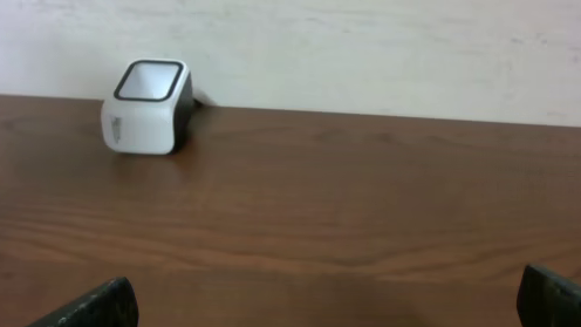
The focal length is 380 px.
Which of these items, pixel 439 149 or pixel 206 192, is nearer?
pixel 206 192

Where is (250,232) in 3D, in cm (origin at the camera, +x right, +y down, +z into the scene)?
(-3.7, 6.5, 36.3)

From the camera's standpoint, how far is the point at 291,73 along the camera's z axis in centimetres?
56.8

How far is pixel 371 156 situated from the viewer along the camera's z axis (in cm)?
48.8

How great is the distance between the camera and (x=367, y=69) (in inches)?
21.84

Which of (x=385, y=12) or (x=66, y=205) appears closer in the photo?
(x=66, y=205)

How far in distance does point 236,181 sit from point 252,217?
67 mm

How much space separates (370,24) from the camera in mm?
521

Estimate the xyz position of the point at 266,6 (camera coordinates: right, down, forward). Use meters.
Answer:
(-0.031, -0.214, 0.522)

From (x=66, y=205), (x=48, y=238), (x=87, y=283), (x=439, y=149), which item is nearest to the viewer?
(x=87, y=283)

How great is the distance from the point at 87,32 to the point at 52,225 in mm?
321

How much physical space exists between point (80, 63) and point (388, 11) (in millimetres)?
458

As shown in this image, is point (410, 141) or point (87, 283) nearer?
point (87, 283)

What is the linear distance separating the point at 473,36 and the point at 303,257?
40.1 cm

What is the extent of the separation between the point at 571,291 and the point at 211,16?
0.544 m

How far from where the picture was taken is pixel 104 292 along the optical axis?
8.7cm

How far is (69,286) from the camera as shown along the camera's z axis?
1.009 ft

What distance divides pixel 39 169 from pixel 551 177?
0.613m

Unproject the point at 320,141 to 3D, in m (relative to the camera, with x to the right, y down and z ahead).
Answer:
(0.042, -0.031, 0.524)

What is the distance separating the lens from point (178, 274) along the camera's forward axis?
318mm

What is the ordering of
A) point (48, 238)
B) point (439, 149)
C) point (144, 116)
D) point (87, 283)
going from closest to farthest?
1. point (87, 283)
2. point (48, 238)
3. point (144, 116)
4. point (439, 149)

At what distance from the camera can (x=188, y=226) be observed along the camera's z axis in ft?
1.215

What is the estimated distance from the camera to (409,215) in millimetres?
386
